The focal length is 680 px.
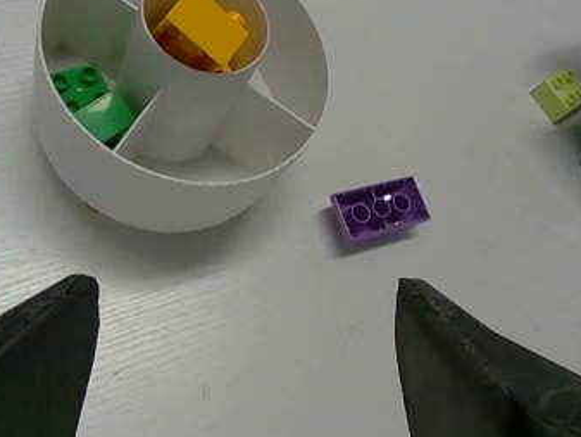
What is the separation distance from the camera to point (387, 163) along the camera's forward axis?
0.474 m

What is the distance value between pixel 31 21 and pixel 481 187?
328mm

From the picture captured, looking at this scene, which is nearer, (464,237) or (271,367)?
(271,367)

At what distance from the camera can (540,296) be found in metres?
0.484

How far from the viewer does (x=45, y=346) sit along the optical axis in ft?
0.376

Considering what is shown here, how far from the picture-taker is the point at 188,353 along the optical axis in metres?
0.375

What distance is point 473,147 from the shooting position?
51.1cm

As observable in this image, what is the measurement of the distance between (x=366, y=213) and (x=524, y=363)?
1.093 ft

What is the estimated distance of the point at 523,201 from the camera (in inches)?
20.09

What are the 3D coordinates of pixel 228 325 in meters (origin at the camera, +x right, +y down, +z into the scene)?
(-0.036, 0.061, 0.389)

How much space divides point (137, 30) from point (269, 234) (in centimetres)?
15.9

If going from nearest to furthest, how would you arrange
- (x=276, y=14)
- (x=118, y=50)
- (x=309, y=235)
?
(x=118, y=50), (x=276, y=14), (x=309, y=235)

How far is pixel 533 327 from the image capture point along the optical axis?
1.546 ft

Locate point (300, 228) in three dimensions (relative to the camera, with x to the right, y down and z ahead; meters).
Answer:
(0.006, 0.006, 0.430)

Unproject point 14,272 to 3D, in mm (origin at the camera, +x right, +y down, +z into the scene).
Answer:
(-147, 28, 355)

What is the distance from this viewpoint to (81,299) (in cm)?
13.6

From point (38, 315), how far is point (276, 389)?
0.286m

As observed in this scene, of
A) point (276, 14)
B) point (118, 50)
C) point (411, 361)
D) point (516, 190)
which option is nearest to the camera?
point (411, 361)

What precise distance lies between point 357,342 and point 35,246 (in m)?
0.197

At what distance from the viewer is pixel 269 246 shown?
417mm

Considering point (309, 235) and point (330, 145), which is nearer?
point (309, 235)

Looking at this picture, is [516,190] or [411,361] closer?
[411,361]

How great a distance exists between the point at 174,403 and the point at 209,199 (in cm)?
11.5
